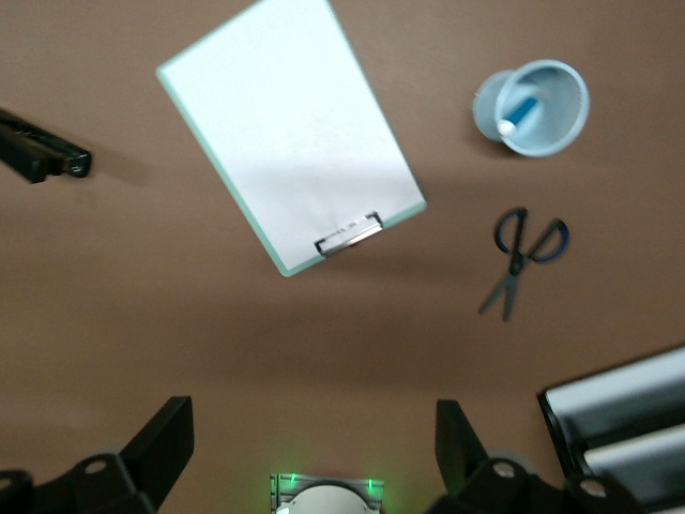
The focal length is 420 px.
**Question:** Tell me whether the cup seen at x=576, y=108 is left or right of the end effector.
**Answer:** Should be right.

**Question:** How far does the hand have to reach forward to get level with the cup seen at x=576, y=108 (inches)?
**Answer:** About 10.9 in, forward only.

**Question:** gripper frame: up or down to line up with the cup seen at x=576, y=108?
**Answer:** You'd move up.

